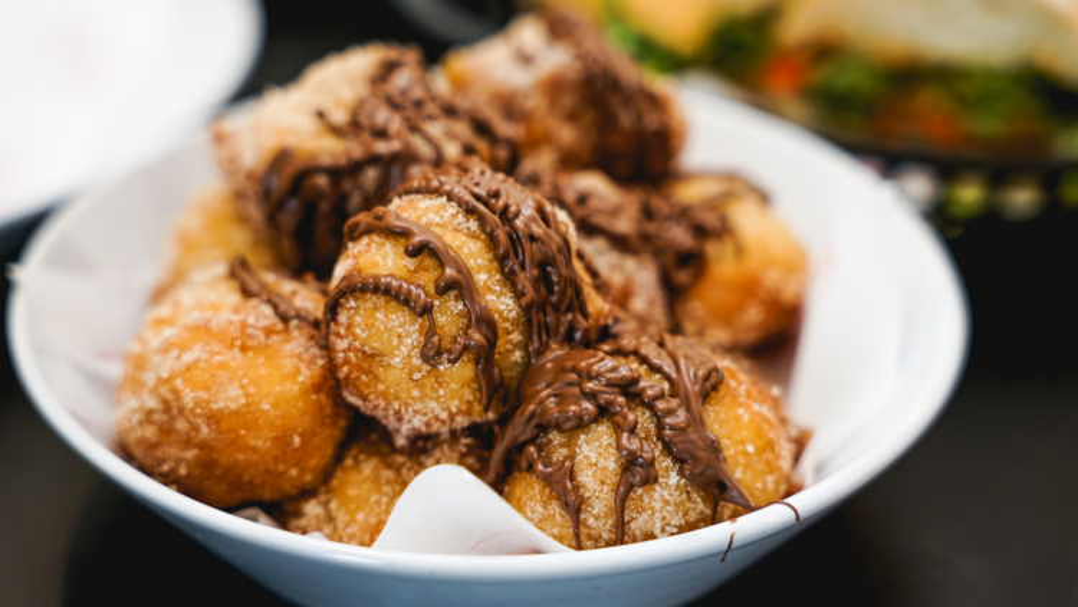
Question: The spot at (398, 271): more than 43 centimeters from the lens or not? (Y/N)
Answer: N

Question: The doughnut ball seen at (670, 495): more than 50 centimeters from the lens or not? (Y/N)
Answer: N

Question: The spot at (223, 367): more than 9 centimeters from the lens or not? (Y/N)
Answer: Y

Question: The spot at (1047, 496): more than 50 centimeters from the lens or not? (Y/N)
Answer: N

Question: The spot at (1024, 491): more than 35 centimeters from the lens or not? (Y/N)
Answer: N

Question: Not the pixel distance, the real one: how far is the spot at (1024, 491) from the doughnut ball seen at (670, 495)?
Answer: 11.1 centimeters

